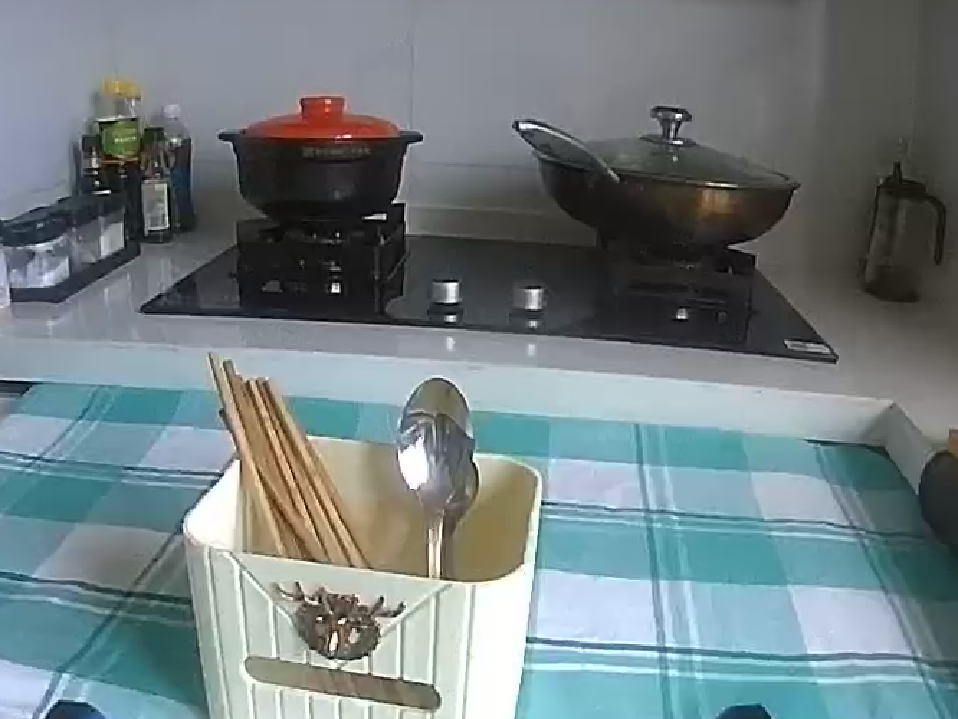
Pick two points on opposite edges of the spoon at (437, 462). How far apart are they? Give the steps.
Real span ≈ 8.7 cm
Edges: (424, 383), (450, 539)
Apparent span = √((450 − 424)² + (539 − 383)²) = 158 px
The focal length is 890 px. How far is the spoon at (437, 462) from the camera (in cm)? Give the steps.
Distance from the camera = focal length × real span ÷ apparent span = 890 × 8.7 ÷ 158 = 49.0 cm
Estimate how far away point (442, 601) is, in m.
0.380
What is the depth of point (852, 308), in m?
1.062
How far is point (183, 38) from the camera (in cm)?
126.2
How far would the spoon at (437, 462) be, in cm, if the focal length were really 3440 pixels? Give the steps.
Distance from the camera = focal length × real span ÷ apparent span = 3440 × 8.7 ÷ 158 = 189.4 cm
